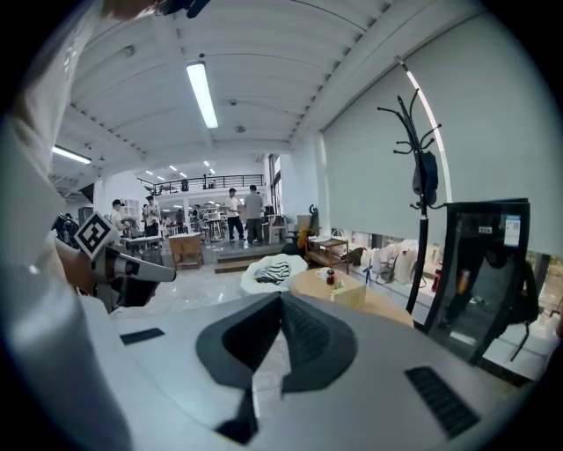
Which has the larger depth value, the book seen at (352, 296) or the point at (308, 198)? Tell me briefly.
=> The point at (308, 198) is more distant.
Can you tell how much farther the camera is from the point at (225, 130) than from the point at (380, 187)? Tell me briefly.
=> Roughly 3.6ft.
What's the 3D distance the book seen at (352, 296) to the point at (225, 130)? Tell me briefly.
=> approx 11.2ft
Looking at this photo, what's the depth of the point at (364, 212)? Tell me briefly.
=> The camera is 5.0ft from the point at (364, 212).
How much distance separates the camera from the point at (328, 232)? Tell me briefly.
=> Roughly 7.7ft.
